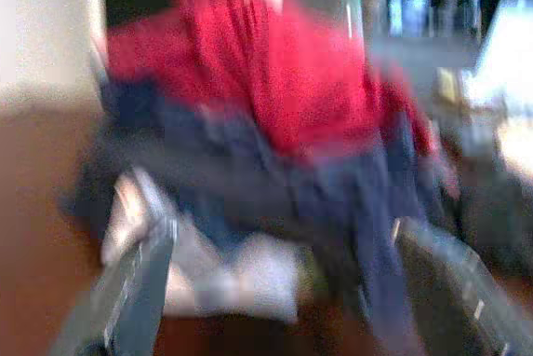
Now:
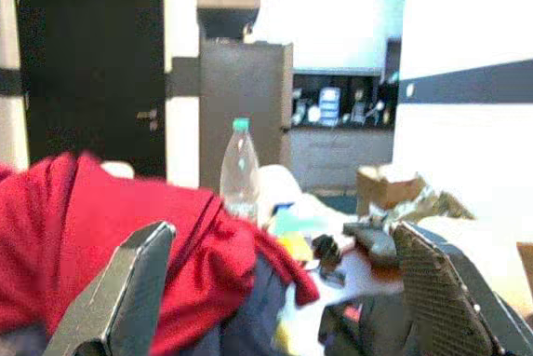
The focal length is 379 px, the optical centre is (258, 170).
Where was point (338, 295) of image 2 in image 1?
hidden
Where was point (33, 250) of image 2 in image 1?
[240, 56]
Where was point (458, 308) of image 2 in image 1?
on the gripper
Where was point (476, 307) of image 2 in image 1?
on the gripper
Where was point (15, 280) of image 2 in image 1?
[226, 78]
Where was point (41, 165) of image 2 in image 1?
out of view
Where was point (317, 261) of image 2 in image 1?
hidden
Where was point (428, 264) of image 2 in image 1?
on the gripper
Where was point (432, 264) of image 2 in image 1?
on the gripper
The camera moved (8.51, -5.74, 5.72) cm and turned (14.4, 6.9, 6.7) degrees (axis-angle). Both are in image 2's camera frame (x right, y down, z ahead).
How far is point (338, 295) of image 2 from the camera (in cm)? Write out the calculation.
In image 1: hidden, so can't triangulate
Depth ~ 65.3 cm
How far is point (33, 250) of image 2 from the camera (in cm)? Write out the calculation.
In image 1: (240, 56)
Lens distortion: small
Without the rotation = (240, 56) rotated by (-14.4, -6.9, -6.7) degrees = (188, 159)
Disparity in x = 188 - 33 = 155 px
Pixels from centre = 188 - 258 = -70 px
Depth = (focal length * move right - pixels from centre * move ahead) / disparity = (379 * 8.51 - (-70) * 5.72) / 155 = (3225.29 - (-400.4)) / 155 = 3625.69 / 155 = 23.4 cm
